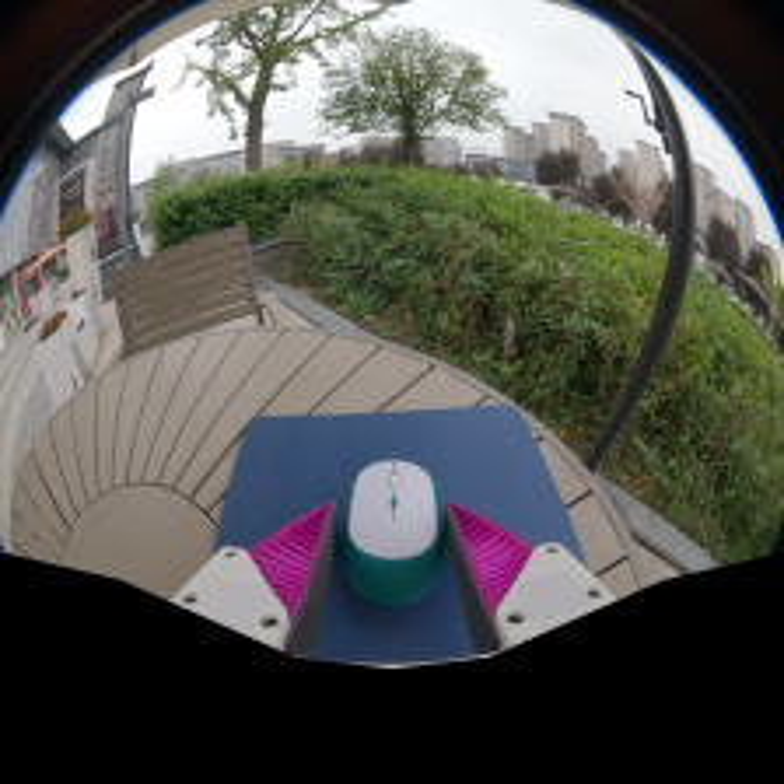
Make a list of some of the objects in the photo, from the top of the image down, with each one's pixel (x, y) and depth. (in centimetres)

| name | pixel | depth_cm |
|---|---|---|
| brown slatted chair | [208, 281] | 72.3 |
| blue mouse pad | [484, 460] | 23.0 |

